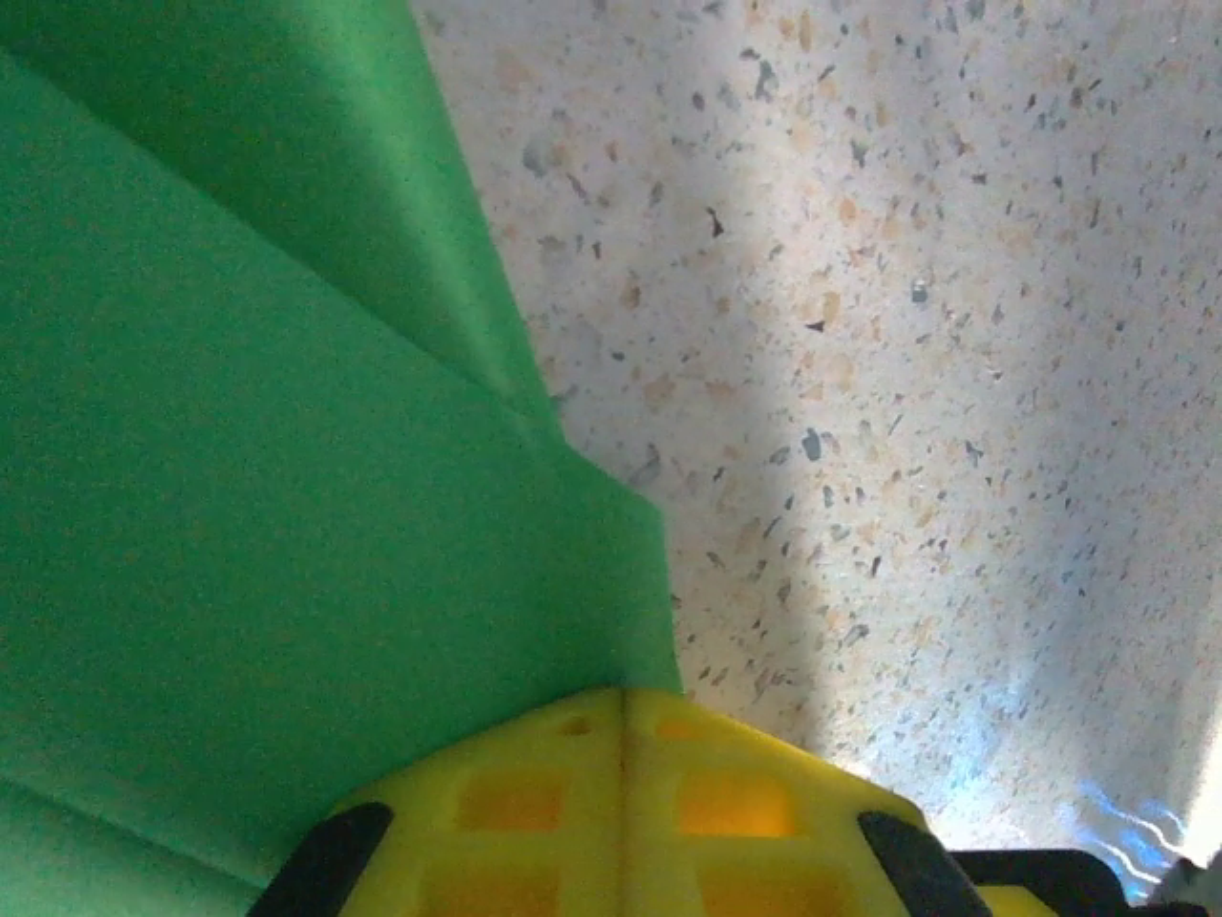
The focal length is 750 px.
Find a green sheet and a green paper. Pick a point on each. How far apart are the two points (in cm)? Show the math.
Green sheet: at (298, 562), depth ≈ 6.5 cm
Green paper: at (298, 109), depth ≈ 5.7 cm
Offset across the image ≈ 3.6 cm
Depth offset = 6.5 − 5.7 = 0.8 cm
Straight-line distance = √(offset across the image² + depth offset²) = √(3.6² + 0.8²) = 3.7 cm
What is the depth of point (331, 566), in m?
0.07
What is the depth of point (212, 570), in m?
0.06
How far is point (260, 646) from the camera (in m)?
0.07
